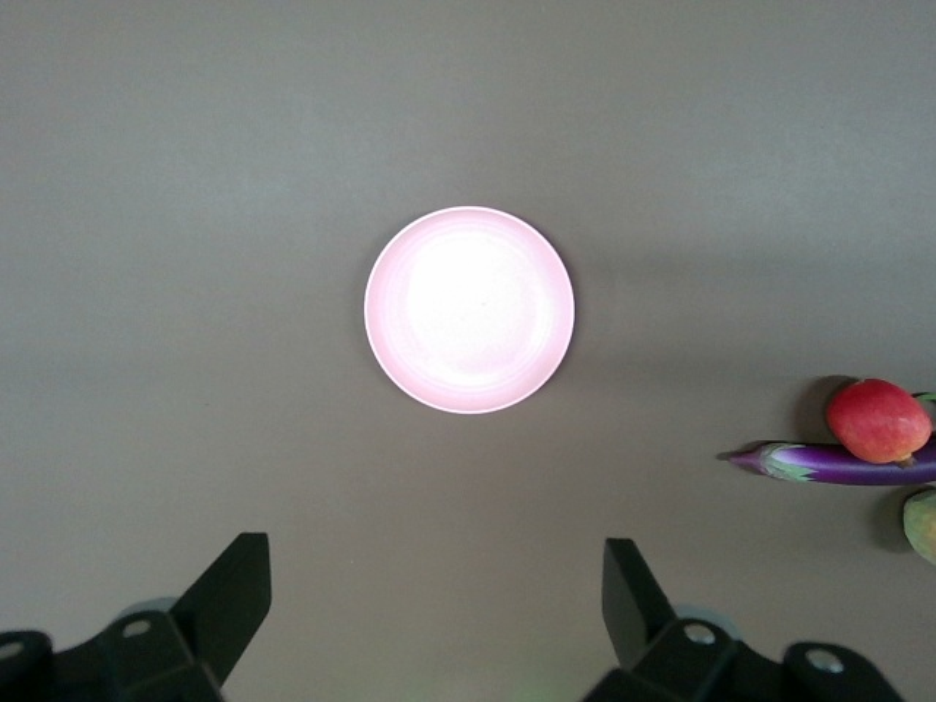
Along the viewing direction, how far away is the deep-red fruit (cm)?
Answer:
approx. 51 centimetres
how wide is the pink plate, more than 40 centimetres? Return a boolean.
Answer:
false
